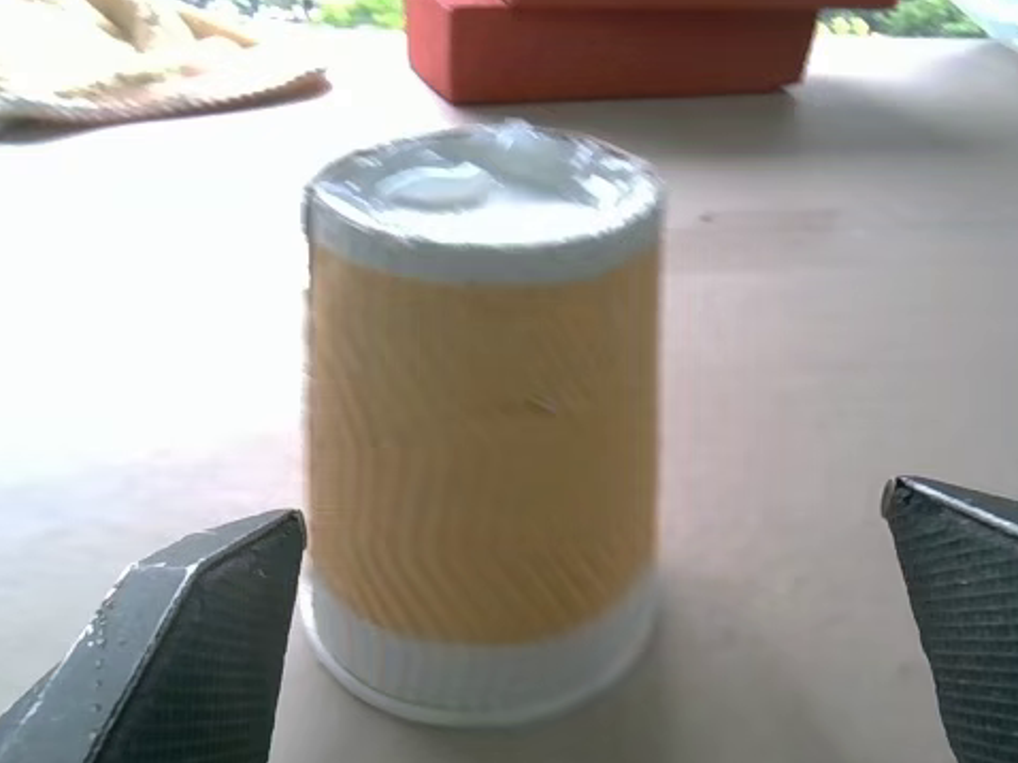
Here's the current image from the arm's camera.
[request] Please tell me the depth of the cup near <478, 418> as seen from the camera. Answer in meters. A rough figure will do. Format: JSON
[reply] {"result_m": 0.12}
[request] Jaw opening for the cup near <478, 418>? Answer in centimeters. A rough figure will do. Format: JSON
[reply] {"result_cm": 6}
